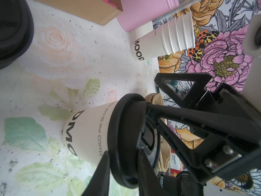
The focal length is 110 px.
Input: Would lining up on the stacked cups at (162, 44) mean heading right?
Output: Yes.
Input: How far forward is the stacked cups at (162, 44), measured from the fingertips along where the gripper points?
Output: 27.7 centimeters.
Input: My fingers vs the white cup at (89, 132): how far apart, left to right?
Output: 3.5 centimeters left.
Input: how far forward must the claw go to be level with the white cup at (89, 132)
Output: 2.1 centimeters.
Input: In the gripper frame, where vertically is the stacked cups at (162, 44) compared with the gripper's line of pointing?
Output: 6.7 centimeters up.
